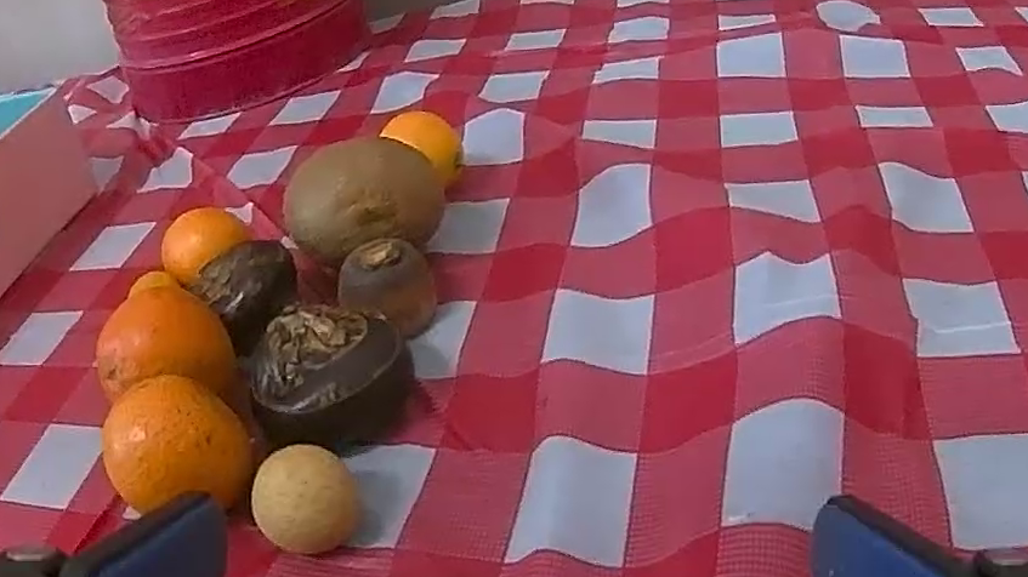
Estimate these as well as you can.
**Question:** If an object at the centre and the small pale round fruit @ [306, 507] were listed from left to right, would the small pale round fruit @ [306, 507] be listed after or before the centre object?
**Answer:** before

**Question:** Using the usual image convention with the origin at the top-left corner, which has a smaller row index: the small pale round fruit @ [306, 507] or the kiwi @ [361, 190]?
**Answer:** the kiwi

